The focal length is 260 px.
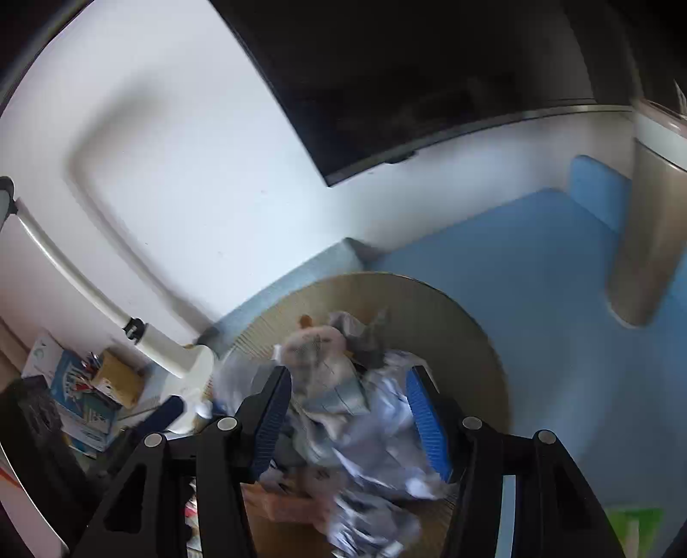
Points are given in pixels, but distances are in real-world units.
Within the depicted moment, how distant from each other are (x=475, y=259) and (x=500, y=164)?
0.471 feet

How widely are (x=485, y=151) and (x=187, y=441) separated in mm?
382

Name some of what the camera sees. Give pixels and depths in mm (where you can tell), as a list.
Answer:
- pink plush [317,348]
- metal container [648,249]
- tray [451,309]: 172 mm

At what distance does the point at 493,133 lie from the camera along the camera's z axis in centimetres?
24.2

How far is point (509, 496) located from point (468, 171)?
1.138 feet

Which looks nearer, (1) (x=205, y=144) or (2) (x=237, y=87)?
(2) (x=237, y=87)

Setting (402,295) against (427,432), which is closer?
(427,432)

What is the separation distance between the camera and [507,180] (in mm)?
289

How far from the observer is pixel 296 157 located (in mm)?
255

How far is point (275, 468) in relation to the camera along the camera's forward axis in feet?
0.546

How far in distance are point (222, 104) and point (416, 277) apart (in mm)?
299

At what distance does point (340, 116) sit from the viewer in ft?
0.491

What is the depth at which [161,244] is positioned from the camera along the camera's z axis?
0.294m

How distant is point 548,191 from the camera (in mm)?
291

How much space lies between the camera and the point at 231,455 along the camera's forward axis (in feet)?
0.202

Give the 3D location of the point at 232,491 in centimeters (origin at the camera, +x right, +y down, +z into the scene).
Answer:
(-2.7, 4.4, 4.6)

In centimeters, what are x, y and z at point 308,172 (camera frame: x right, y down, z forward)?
(-4.3, -14.6, 26.9)
